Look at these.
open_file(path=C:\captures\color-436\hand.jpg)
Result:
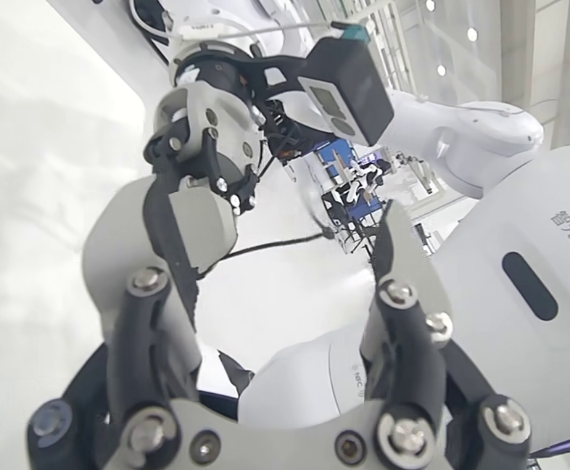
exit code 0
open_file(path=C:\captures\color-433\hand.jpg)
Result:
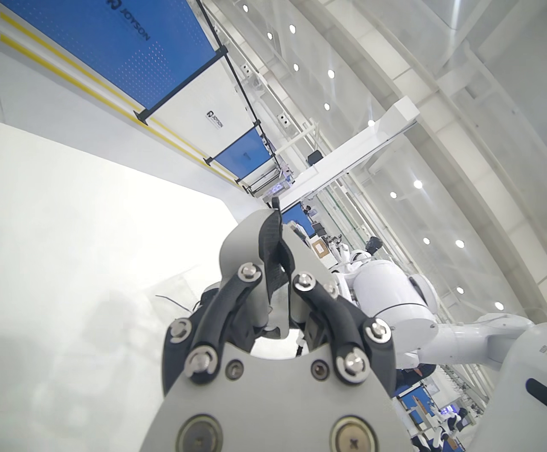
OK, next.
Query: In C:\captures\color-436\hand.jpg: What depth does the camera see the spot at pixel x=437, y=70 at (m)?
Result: 5.60
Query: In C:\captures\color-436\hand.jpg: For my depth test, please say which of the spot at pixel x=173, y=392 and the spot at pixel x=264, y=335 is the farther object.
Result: spot at pixel x=264, y=335
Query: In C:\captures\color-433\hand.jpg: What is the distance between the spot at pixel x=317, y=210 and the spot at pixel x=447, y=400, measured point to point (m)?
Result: 5.29
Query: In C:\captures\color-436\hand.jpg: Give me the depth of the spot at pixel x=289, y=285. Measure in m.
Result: 2.88
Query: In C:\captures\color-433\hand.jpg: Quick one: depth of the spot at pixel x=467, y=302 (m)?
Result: 4.93
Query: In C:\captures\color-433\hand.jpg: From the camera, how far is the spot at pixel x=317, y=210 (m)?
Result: 6.03
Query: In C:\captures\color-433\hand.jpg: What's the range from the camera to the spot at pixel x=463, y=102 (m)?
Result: 2.87
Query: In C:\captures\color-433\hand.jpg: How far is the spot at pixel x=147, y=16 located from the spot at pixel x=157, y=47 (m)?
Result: 0.27
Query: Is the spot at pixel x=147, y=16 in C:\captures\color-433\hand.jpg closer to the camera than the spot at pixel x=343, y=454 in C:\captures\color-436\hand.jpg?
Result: No
